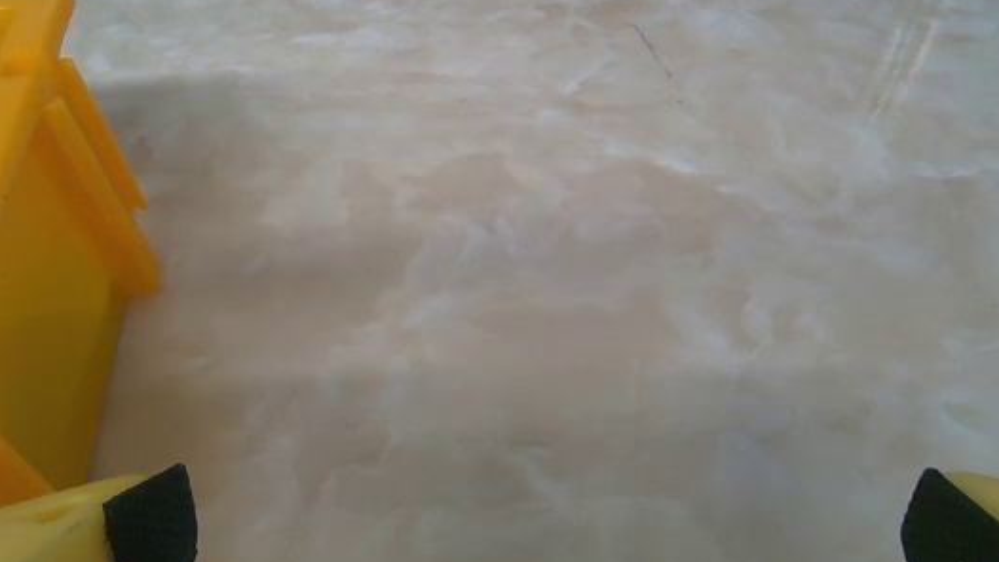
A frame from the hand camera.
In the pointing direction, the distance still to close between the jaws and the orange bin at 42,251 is 7 centimetres.
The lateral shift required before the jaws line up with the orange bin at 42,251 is 11 centimetres to the left.
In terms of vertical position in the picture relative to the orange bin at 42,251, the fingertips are further down.
